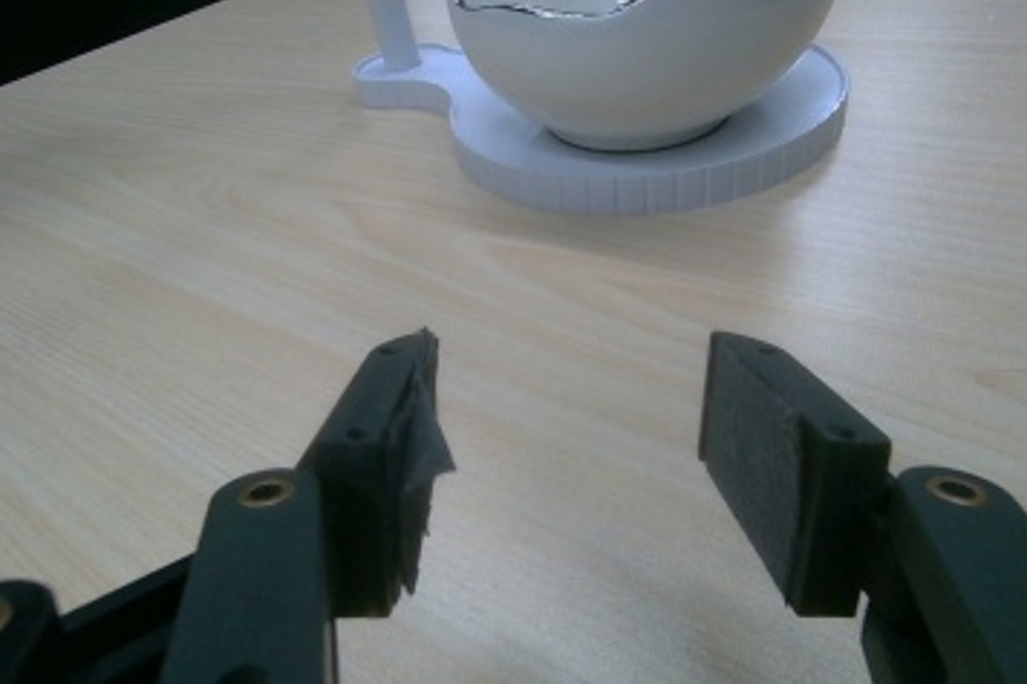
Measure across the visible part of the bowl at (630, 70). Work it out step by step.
Real size: about 10.2 cm
Opposite edges: (477, 70), (786, 70)
Size in pixels = 786 - 477 = 309 px
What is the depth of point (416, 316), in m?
0.202
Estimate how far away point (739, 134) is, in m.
0.227
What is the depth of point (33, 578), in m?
0.151
